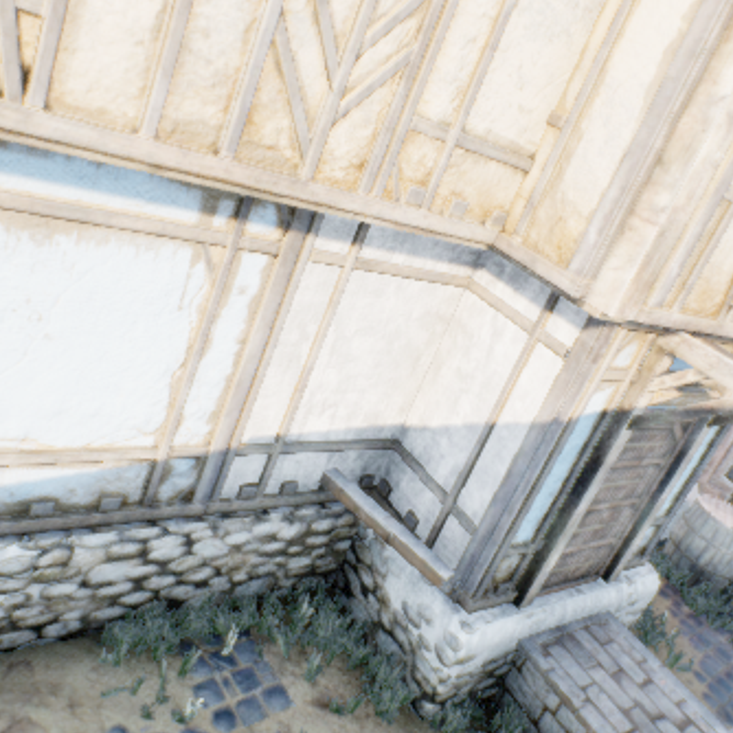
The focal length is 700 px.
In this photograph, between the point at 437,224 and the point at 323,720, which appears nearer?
the point at 437,224

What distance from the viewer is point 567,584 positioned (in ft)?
23.3

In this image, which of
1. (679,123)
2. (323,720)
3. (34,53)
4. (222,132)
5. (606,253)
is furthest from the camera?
(323,720)

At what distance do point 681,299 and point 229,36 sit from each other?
3534mm

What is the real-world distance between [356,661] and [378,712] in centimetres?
49

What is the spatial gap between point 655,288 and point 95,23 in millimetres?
3736

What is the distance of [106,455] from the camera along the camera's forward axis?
208 inches

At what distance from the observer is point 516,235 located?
5.16m

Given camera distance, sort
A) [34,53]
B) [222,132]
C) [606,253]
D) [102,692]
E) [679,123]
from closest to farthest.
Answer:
[34,53]
[222,132]
[679,123]
[606,253]
[102,692]

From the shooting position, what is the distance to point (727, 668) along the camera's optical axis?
8.72m

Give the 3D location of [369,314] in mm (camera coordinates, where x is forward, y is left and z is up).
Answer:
(5942, -42, 452)

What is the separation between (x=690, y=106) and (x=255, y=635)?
5.56 m

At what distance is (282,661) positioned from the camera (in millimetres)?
6394

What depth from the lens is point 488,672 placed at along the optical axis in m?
6.59

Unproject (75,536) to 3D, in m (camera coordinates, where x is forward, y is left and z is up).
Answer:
(5.42, 2.14, -1.24)

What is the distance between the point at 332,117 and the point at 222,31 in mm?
792

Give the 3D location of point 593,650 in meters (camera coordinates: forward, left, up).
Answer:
(6.86, -2.21, -2.72)

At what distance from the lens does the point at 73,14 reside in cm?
314

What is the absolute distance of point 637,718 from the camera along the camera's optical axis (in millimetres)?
6264

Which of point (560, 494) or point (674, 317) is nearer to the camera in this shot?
point (674, 317)

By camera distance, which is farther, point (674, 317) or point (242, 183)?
point (674, 317)

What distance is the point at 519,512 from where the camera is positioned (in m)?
5.85

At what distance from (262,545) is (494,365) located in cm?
264
